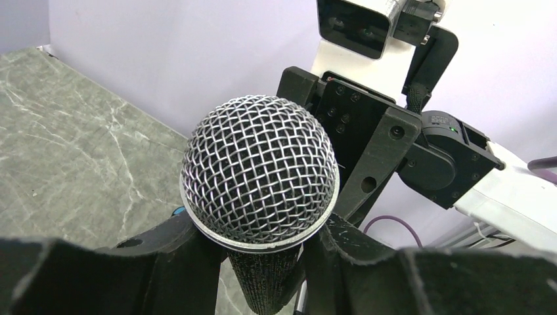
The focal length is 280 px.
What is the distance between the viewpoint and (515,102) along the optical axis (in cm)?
46.2

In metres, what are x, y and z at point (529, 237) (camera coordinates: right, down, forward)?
(0.215, 0.067, 0.239)

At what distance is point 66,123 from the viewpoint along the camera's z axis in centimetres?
50.5

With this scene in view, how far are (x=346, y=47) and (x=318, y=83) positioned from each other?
0.089ft

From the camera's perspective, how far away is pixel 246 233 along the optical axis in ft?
0.292

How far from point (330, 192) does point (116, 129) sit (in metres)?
0.566

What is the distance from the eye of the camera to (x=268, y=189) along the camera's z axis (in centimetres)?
8.4

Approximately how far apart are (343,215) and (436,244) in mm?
637

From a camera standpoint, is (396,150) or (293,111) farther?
(396,150)

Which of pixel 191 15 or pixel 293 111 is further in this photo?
pixel 191 15

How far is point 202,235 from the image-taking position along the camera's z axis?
0.093 meters

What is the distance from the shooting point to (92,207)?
430 mm

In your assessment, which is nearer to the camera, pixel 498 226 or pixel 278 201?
pixel 278 201

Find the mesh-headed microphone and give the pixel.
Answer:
(259, 170)

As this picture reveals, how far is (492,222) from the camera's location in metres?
0.244

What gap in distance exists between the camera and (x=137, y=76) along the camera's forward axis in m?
0.618

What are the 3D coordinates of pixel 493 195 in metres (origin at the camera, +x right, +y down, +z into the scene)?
(0.178, 0.030, 0.231)
